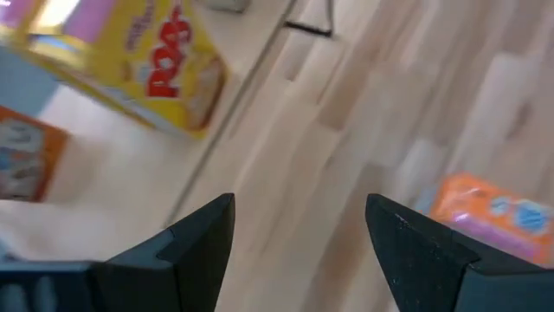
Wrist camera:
Across and up/down, how far is the yellow cereal box at (133, 48) from where the TCP is pointing (centimetres)? left: 8.9 centimeters, up: 6.0 centimeters
The orange box at (33, 141): still ahead of the fingertips after they advance 6 centimeters in the direction they face? Answer yes or no. yes
Ignoring left-right and up-down, how far ahead of the fingers along the gripper's pointing direction is the yellow cereal box at (133, 48) (centimetres)? about 6.6 centimeters
Determine the left-right offset of the orange box at (33, 141) from the fingertips. In centimetres, please. left: 22.8 centimeters
